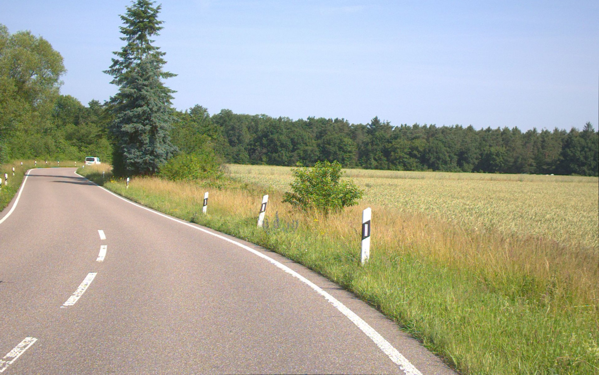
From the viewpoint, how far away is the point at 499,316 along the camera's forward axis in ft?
32.9

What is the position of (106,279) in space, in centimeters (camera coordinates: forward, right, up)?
(1500, -268, -133)

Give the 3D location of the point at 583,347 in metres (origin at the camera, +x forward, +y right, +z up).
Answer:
(8.31, 2.22, -1.26)

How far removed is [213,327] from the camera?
10.5 metres

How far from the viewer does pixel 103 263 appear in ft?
57.5

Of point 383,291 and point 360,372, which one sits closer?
point 360,372

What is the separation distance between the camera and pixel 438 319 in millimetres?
9971

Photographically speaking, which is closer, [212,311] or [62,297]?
[212,311]

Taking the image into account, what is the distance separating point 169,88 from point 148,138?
3993 mm

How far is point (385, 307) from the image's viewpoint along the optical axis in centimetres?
1175

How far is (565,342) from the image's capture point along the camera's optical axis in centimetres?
841

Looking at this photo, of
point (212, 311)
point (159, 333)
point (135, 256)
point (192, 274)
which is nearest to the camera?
point (159, 333)

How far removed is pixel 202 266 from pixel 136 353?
7873mm

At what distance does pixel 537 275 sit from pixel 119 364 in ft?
22.8

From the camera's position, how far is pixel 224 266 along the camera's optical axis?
55.4 feet

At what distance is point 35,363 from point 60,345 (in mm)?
771

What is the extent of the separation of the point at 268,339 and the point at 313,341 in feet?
1.33

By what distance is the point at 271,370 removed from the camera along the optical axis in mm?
8228

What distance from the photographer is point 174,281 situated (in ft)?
48.2

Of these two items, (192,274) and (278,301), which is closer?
(278,301)

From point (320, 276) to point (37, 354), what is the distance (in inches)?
267

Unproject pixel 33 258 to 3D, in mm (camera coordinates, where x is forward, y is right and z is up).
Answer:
(18552, -4589, -1294)

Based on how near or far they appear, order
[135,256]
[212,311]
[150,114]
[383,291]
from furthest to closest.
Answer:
[150,114]
[135,256]
[383,291]
[212,311]
